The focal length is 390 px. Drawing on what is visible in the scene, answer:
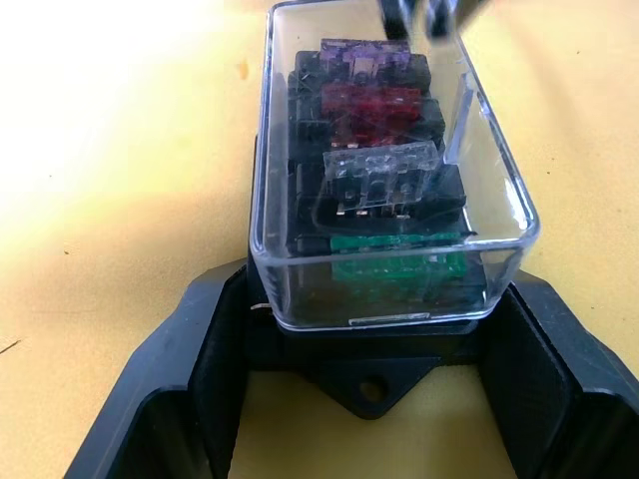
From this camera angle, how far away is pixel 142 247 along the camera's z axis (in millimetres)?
100

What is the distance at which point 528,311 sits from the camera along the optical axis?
6.7 centimetres

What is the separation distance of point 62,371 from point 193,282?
0.130 feet

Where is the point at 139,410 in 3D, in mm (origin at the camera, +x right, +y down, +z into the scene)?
(-25, 24, 53)

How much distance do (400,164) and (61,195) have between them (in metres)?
0.10

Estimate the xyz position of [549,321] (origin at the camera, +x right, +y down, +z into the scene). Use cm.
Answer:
(3.7, 1.4, 6.4)

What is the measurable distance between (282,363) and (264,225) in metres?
0.03

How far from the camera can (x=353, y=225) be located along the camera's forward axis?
0.215 ft

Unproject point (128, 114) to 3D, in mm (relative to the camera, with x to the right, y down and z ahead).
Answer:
(-66, -42, 132)

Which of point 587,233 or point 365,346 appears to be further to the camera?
point 587,233

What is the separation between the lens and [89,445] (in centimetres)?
5.1

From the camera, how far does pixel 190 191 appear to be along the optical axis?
0.362 feet

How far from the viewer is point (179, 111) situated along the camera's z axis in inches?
5.12

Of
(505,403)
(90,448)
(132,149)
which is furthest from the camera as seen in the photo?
(132,149)

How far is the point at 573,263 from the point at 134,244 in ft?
0.36

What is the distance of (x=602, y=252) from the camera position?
0.312 ft

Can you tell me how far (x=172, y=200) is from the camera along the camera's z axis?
109 millimetres

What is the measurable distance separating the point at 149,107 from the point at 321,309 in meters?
0.11

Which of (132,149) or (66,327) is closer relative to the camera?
(66,327)

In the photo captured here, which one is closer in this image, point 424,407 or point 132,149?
point 424,407

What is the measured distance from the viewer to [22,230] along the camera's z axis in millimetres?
107

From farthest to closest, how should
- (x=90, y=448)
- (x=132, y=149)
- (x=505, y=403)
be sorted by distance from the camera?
(x=132, y=149) > (x=505, y=403) > (x=90, y=448)

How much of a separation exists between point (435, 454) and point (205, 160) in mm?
96
